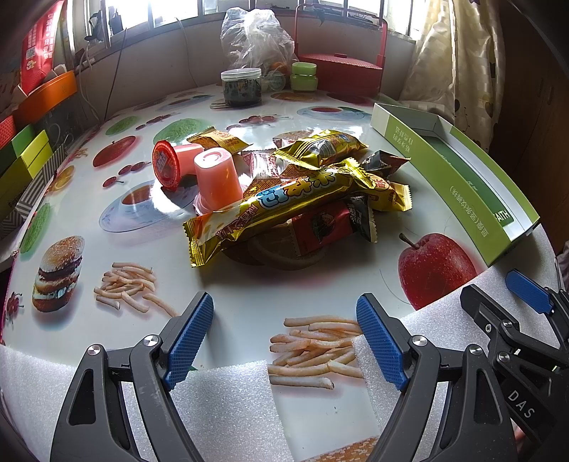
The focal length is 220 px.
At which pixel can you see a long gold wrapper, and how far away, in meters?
(277, 210), 0.134 meters

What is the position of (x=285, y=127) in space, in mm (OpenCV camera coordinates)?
(4, -142, 253)

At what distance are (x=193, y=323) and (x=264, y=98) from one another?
0.387 metres

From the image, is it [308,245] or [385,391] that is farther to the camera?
[308,245]

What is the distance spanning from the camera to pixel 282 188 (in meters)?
0.135

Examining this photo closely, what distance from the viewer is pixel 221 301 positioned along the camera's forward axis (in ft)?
0.397

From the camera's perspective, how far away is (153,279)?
0.127 m

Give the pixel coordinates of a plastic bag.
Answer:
[253, 36]

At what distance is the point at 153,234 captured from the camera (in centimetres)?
15.0

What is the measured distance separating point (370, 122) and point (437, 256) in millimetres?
217

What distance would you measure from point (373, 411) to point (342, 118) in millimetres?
340

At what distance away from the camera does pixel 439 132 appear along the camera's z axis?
0.885ft

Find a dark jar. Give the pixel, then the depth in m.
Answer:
[241,87], 0.297 m

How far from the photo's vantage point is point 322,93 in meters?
0.370

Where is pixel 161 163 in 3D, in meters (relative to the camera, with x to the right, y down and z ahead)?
(-0.109, -0.068, 0.167)

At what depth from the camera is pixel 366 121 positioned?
28.3 cm

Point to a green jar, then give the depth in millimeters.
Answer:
[304,76], 337 millimeters

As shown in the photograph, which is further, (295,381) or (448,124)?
(448,124)

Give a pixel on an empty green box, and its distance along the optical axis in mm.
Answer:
[459,178], 149 mm

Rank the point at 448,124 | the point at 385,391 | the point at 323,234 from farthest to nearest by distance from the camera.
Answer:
the point at 448,124 > the point at 323,234 > the point at 385,391

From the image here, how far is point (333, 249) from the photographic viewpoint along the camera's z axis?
14.3 centimetres

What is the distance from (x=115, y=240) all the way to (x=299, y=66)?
413 millimetres
